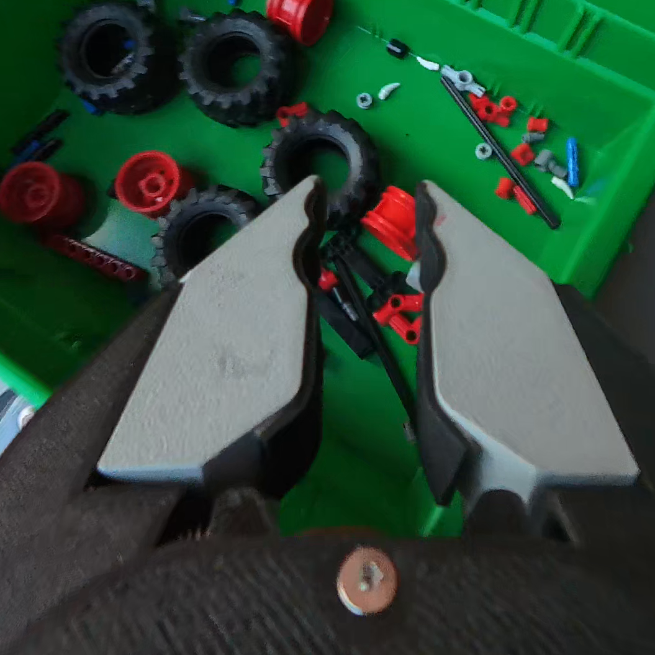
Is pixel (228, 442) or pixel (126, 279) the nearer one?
pixel (228, 442)
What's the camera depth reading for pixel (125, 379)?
8.1 cm
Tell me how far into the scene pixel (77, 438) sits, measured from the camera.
7.5 cm
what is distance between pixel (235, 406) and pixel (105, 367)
2.3 cm
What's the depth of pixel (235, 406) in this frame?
7.6 cm
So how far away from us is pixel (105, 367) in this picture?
8.3 cm
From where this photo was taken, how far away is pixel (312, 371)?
8.0 cm
